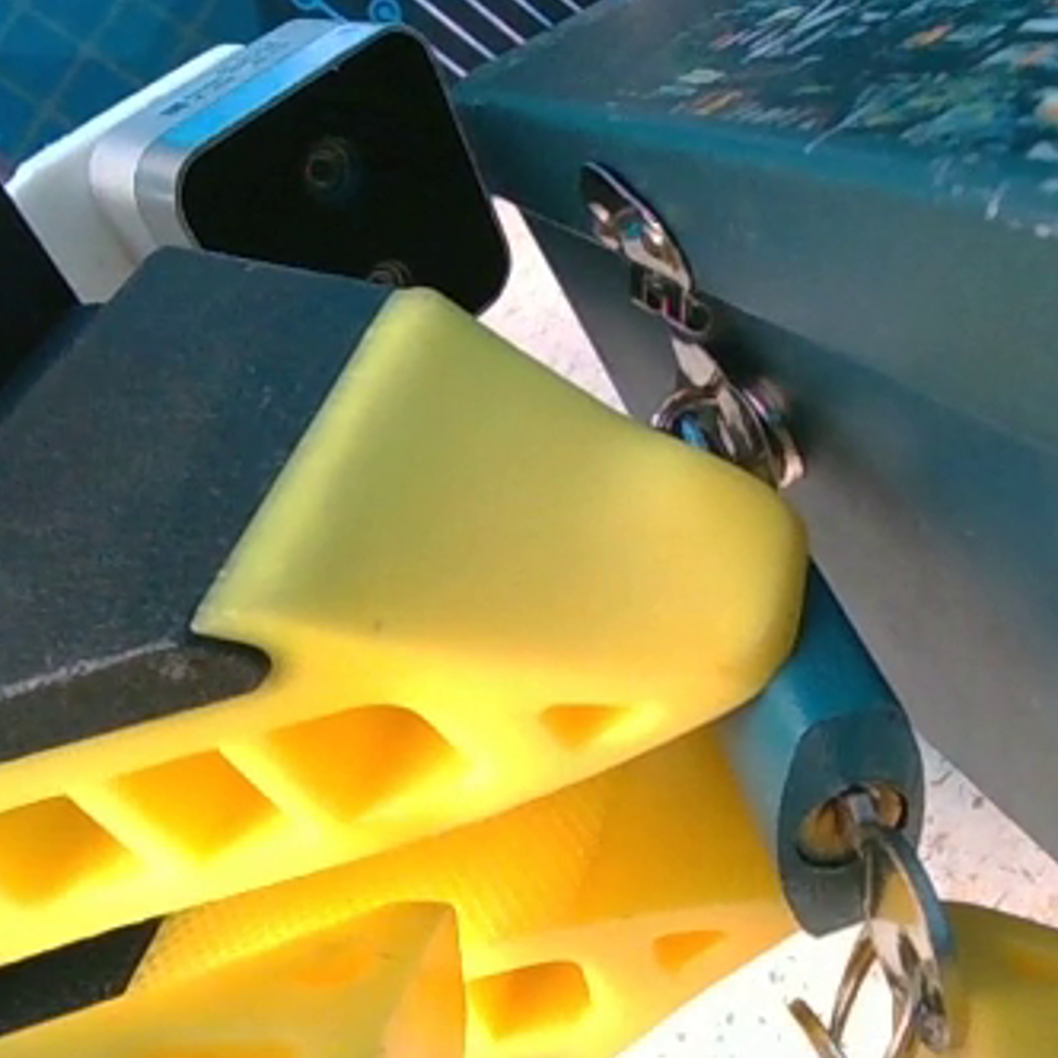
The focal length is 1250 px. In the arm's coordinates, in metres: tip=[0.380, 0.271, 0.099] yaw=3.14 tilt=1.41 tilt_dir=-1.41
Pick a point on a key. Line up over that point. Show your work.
Key: at (842, 830)
Going straight down, the gripper lands at: (676, 966)
Error right in the image ≈ 0.018 m
Error up in the image ≈ 0.003 m
Image right, in the arm's axes = (cos(yaw), sin(yaw)) = (cos(3.14), sin(3.14)) = (-1.000, 0.002)
Image up, in the arm's axes = (-sin(yaw), cos(yaw)) = (-0.002, -1.000)
Move = error right × image right + error up × image up = 0.018 × (-1.000, 0.002) + 0.003 × (-0.002, -1.000) = (-0.018, -0.003) m
New position = tip + move = (0.380, 0.271) + (-0.018, -0.003) = (0.362, 0.268) m
Length of the move = √((-0.018)² + (-0.003)²) = 0.018 m
Already lined up (within 0.02 m)? 0.018 < 0.02, so yes
